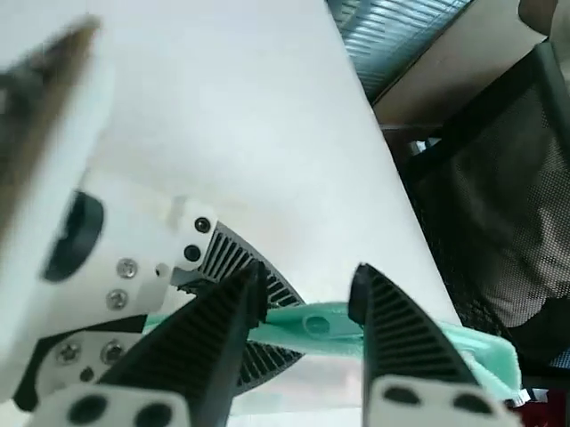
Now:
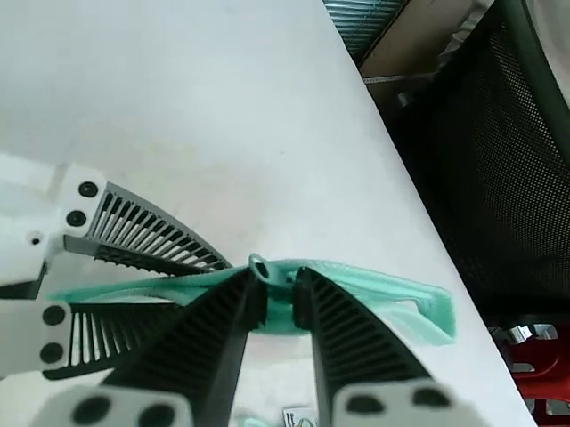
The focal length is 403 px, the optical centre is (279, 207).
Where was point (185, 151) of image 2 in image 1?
[202, 197]
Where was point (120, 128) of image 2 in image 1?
[142, 169]
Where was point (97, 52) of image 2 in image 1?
[127, 94]
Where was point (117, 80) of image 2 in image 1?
[143, 122]
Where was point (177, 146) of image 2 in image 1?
[195, 191]
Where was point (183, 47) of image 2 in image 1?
[209, 97]
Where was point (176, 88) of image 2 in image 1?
[199, 135]
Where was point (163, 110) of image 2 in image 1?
[185, 155]
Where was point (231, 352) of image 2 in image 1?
on the gripper
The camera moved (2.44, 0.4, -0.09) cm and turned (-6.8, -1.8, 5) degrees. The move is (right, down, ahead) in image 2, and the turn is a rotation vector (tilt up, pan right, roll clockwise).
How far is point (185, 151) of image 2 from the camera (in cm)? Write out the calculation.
In image 1: (202, 197)
Lens distortion: small
With the camera's turn undone = (202, 197) rotated by (6.8, 1.8, -5) degrees = (212, 155)
Parallax in x = 212 − 185 = 27 px
Pixels from centre = 212 − 279 = -67 px
Depth = (focal length × move right − pixels from centre × move ahead) / parallax = (403 × 2.44 − (-67) × (-0.09)) / 27 = (983.32 − 6.03) / 27 = 977.29 / 27 = 36.2 cm
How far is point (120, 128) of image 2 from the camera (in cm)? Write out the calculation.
In image 1: (142, 169)
Lens distortion: small
With the camera's turn undone = (142, 169) rotated by (6.8, 1.8, -5) degrees = (149, 132)
Parallax in x = 149 − 120 = 29 px
Pixels from centre = 149 − 279 = -130 px
Depth = (focal length × move right − pixels from centre × move ahead) / parallax = (403 × 2.44 − (-130) × (-0.09)) / 29 = (983.32 − 11.7) / 29 = 971.62 / 29 = 33.5 cm
